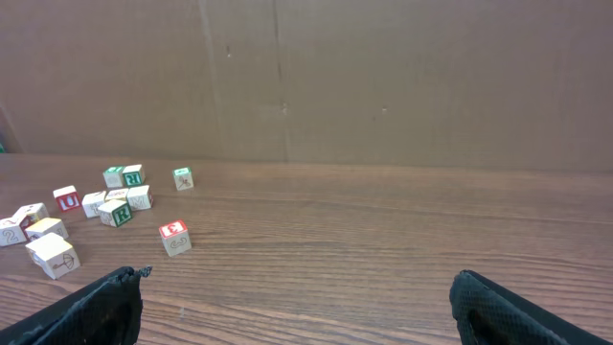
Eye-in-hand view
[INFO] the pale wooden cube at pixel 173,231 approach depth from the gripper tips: 25.5 centimeters.
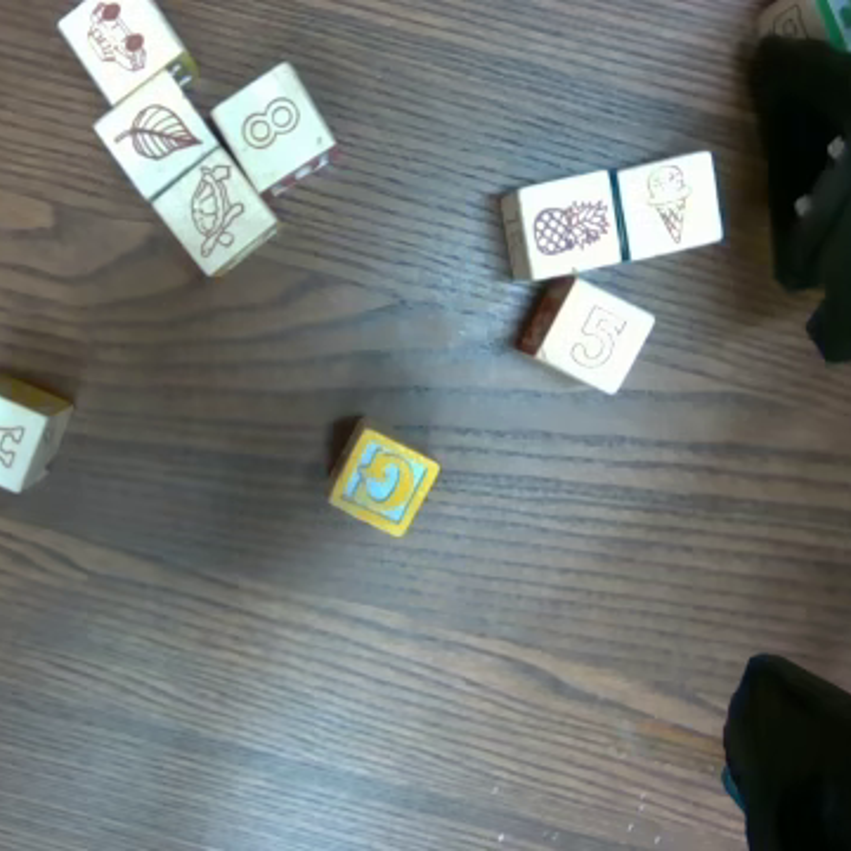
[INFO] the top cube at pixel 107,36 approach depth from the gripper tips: 20.2 centimeters.
